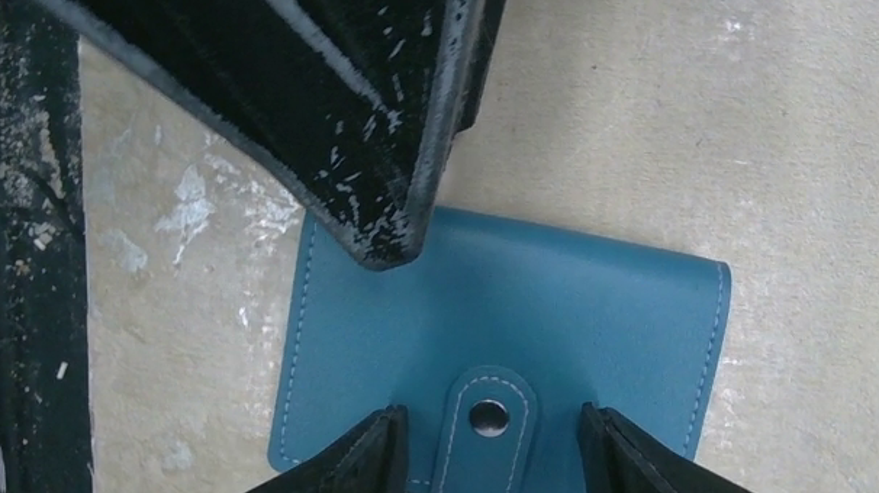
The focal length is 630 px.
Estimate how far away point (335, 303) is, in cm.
15.2
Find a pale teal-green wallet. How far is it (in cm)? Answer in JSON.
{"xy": [537, 319], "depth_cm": 15.5}
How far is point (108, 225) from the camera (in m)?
0.17
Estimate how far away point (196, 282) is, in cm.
17.1
